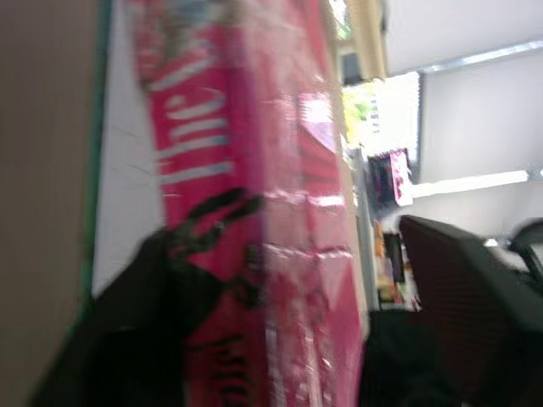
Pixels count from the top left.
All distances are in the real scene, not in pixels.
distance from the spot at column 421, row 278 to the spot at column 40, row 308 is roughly 10 centimeters
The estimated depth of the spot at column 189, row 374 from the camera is 7 centimeters.
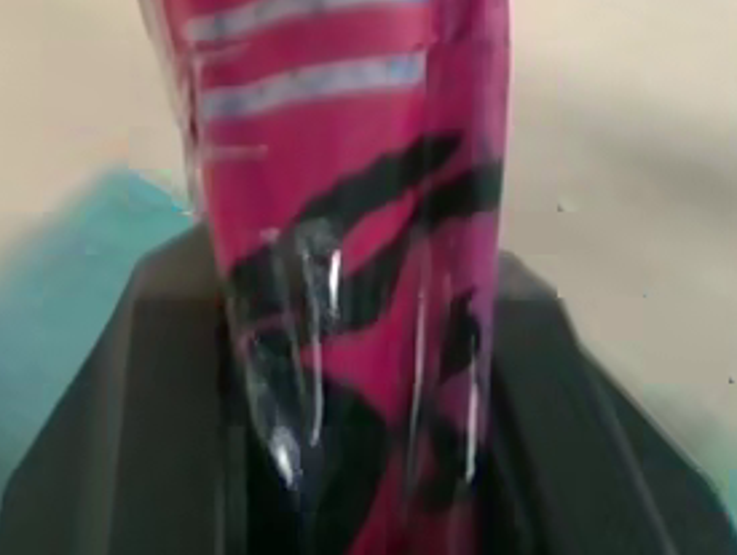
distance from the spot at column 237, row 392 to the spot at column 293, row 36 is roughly 2 centimeters
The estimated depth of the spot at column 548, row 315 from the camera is 8 centimeters.
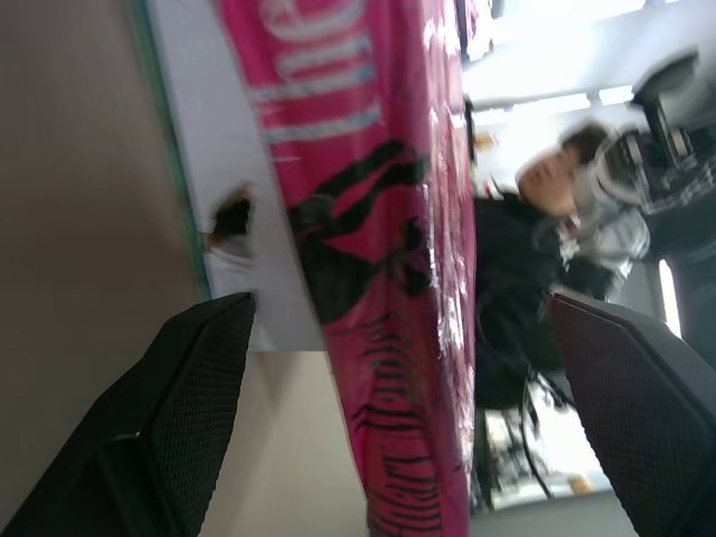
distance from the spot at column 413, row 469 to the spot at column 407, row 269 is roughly 4 centimeters
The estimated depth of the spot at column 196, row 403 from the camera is 7 centimeters.
